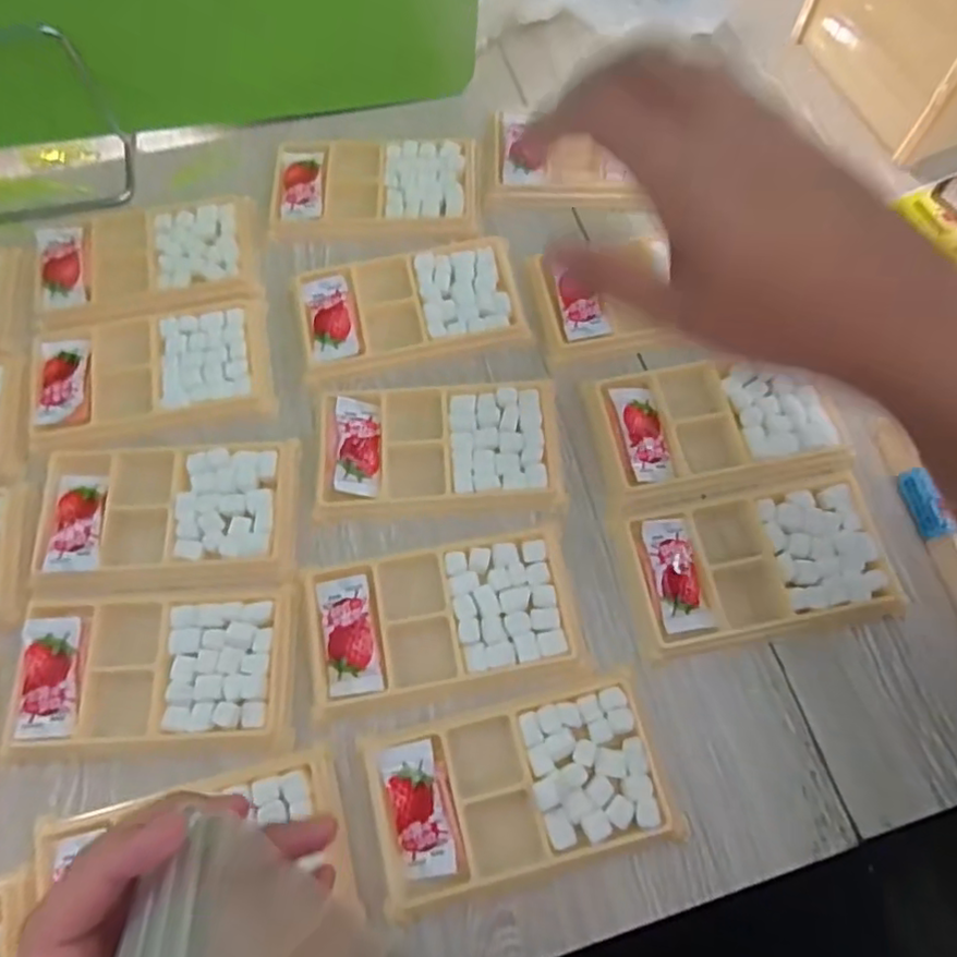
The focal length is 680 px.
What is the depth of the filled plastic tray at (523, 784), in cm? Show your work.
Opposite edges: (376, 833), (651, 747)
Physical size ≈ 13.3 cm
Size in the image = sqrt((651 - 376)^2 + (833 - 747)^2) = 288 px
Depth = focal length * physical size / size in the image = 680 * 13.3 / 288 = 31.4 cm
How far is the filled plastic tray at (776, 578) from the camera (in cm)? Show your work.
Opposite edges: (627, 591), (880, 539)
Physical size ≈ 13.4 cm
Size in the image = sqrt((880 - 627)^2 + (591 - 539)^2) = 258 px
Depth = focal length * physical size / size in the image = 680 * 13.4 / 258 = 35.3 cm
